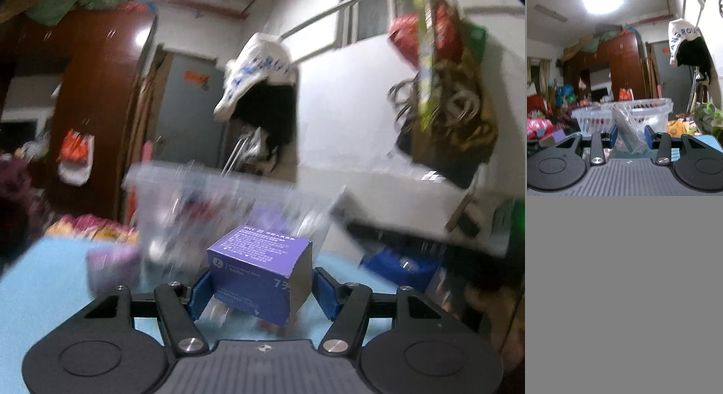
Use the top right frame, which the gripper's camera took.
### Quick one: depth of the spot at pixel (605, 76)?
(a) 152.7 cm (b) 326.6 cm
(b)

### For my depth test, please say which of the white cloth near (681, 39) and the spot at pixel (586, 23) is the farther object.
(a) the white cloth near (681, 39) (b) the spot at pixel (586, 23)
(b)

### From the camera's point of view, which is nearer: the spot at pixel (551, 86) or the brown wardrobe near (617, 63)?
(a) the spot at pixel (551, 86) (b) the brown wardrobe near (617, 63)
(b)

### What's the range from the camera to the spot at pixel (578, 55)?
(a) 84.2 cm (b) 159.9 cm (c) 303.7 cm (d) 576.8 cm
(c)

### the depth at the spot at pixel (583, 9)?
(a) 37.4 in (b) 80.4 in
(b)

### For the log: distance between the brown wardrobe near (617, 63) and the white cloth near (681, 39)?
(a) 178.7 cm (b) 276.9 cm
(a)

